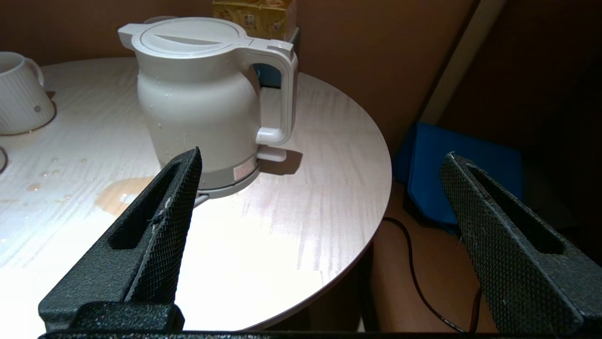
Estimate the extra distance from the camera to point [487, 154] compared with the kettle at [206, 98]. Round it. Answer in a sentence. The front-to-back separation from the kettle at [206, 98] back to point [487, 154] is 45 centimetres.
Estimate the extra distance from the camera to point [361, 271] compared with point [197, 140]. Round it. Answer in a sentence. The front-to-back separation from point [197, 140] back to point [361, 271] is 41 centimetres.
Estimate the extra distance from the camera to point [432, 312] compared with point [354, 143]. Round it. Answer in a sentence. The front-to-back separation from point [354, 143] back to point [432, 312] is 12 centimetres.
